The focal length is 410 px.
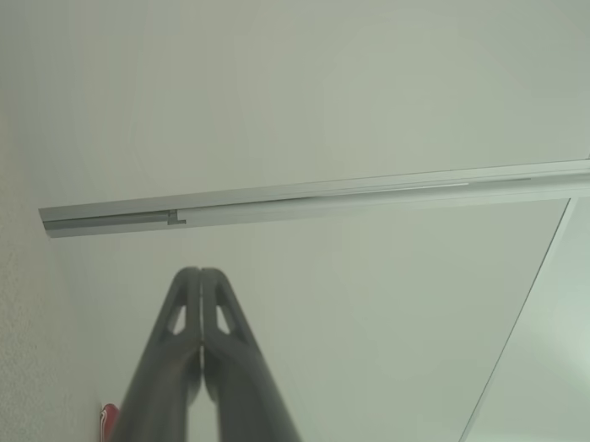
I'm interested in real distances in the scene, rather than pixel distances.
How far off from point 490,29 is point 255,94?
1.182 feet

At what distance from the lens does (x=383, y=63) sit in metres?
0.683

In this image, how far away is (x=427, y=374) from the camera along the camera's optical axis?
1.113 m

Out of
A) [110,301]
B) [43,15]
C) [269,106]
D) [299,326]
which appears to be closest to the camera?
[43,15]

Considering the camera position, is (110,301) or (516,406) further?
(516,406)

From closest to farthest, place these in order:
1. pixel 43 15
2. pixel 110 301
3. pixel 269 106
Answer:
pixel 43 15, pixel 269 106, pixel 110 301

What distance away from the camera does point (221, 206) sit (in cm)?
75.2

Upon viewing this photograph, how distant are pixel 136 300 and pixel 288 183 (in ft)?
1.274

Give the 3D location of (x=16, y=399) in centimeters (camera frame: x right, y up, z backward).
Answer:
(-20.6, -13.4, -26.7)

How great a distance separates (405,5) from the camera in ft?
2.113

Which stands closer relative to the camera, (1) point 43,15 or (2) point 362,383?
(1) point 43,15

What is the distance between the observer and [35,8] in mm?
505

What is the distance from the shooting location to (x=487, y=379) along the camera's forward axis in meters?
1.172

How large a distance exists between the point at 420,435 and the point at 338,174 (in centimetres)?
91.9

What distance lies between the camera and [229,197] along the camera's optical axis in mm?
740

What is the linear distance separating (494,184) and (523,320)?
16.25 inches

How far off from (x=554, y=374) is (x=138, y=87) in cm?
127.4

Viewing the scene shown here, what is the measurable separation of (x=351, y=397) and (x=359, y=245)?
1.597 feet

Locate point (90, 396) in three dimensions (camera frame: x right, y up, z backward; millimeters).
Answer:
(-247, -216, -458)

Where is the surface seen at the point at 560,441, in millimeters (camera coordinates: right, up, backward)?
(853, -718, -1448)

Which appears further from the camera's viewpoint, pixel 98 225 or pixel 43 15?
pixel 98 225

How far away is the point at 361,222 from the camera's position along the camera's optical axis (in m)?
0.829

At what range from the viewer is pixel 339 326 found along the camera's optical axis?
958 millimetres
